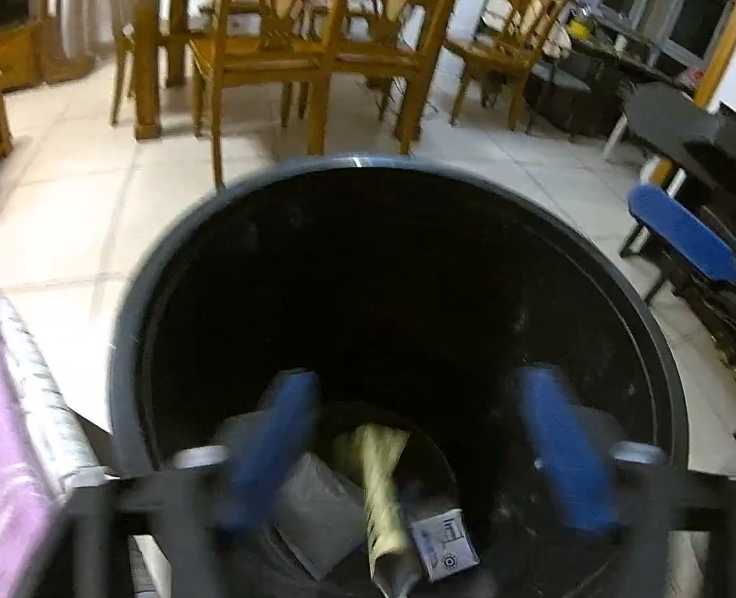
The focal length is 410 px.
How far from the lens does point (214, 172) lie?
145.5 cm

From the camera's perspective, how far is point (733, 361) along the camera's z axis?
1.304 m

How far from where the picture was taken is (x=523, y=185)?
2.020 meters

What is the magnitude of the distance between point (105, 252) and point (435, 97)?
2.372 metres

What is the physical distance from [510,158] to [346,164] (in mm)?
2250

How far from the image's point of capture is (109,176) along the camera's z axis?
4.805 ft

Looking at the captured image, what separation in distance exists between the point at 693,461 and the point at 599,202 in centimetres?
161.3

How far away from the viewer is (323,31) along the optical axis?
4.097 feet

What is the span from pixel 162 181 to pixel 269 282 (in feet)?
5.014

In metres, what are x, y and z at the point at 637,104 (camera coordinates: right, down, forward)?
(0.076, -0.056, 0.090)

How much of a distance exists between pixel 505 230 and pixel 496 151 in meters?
2.217

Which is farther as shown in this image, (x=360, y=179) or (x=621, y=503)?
(x=360, y=179)

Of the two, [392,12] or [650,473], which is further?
[392,12]

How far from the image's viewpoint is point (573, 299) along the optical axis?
26.0 centimetres

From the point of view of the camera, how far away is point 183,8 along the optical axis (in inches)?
70.77

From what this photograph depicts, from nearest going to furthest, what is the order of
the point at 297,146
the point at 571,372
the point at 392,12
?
the point at 571,372
the point at 392,12
the point at 297,146

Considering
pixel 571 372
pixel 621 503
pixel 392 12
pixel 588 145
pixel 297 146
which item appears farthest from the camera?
pixel 588 145

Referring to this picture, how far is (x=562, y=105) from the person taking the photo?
8.663 feet

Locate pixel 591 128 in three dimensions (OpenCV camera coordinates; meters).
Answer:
(1.849, -1.432, 2.854)

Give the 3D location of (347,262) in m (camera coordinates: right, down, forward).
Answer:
(-0.015, -0.026, 0.299)

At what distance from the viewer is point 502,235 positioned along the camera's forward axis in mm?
285

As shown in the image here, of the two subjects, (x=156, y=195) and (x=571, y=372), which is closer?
(x=571, y=372)

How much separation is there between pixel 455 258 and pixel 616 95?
3.545 meters
